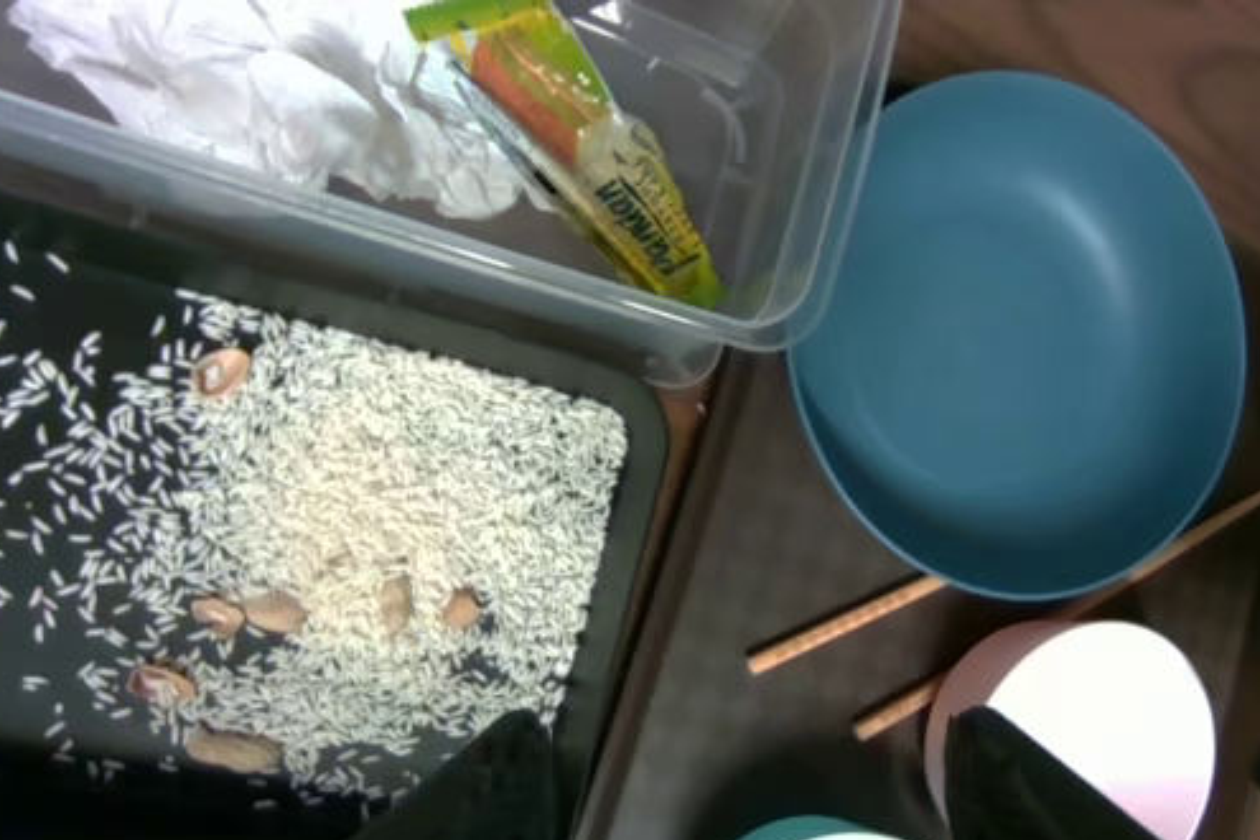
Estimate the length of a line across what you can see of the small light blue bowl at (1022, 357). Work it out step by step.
Actual size: about 20.1 cm
Edges: (943, 577), (1123, 109)
Size in pixels = sqrt((1123 - 943)^2 + (577 - 109)^2) = 501 px
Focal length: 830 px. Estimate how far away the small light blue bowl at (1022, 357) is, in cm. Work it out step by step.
Depth = focal length * actual size / size in pixels = 830 * 20.1 / 501 = 33.3 cm
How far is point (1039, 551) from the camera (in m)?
0.340
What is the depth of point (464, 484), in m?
0.302
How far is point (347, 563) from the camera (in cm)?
29.0
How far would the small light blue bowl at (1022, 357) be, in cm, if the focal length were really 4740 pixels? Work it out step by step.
Depth = focal length * actual size / size in pixels = 4740 * 20.1 / 501 = 190.2 cm
